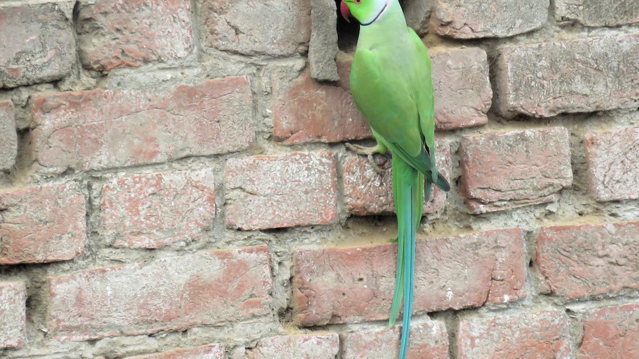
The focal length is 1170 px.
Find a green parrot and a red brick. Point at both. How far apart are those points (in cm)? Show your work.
Green parrot: pixel (397, 123), depth: about 110.8 cm
Red brick: pixel (434, 278), depth: about 113.5 cm
Gap across the image: about 15.2 cm
Depth gap = 113.5 - 110.8 = 2.7 cm
Straight-line distance = sqrt(gap across the image^2 + depth gap^2) = sqrt(15.2^2 + 2.7^2) = 15.4 cm
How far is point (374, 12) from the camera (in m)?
1.136
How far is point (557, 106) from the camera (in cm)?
115.2
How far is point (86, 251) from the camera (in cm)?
111.4
